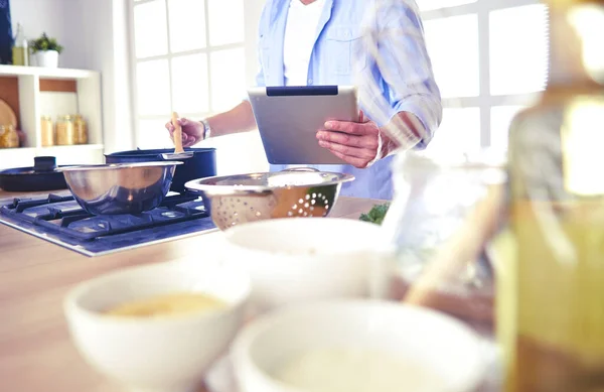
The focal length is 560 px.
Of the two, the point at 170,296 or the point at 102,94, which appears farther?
the point at 102,94

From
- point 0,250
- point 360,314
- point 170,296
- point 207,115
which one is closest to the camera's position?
point 360,314

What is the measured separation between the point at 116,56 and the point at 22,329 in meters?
3.24

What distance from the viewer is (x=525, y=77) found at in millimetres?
1784

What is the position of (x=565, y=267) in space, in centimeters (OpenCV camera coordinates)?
(12, 3, 25)

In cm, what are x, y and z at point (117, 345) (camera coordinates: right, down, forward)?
(-10, 8, 31)

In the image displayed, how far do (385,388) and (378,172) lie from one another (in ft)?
4.49

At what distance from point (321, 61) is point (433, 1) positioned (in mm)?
640

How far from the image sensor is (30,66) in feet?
11.0

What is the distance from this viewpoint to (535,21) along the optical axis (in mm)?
1728

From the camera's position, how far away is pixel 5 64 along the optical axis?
323cm

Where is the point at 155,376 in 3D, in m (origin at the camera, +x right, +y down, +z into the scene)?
(-0.08, 0.10, 0.32)

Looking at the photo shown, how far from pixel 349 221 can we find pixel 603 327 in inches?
11.4

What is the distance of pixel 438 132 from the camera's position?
2.04m

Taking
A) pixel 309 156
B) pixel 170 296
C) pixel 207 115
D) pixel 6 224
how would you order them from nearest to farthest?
pixel 170 296, pixel 6 224, pixel 309 156, pixel 207 115

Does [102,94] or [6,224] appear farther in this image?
[102,94]

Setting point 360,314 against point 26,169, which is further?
point 26,169

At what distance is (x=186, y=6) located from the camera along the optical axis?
3.16 meters

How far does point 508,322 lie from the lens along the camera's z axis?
0.92 ft

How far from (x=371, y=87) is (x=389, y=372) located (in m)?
1.23

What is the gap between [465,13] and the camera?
1.94m

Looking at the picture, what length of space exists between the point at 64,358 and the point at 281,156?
0.96m

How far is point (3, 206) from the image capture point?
1.21 metres
